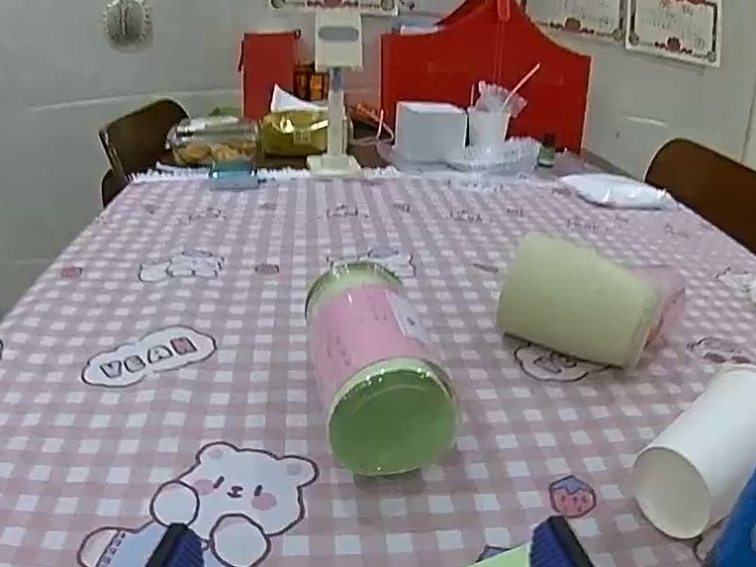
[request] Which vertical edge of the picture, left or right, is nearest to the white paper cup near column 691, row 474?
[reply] right
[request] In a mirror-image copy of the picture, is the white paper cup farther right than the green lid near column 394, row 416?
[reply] no
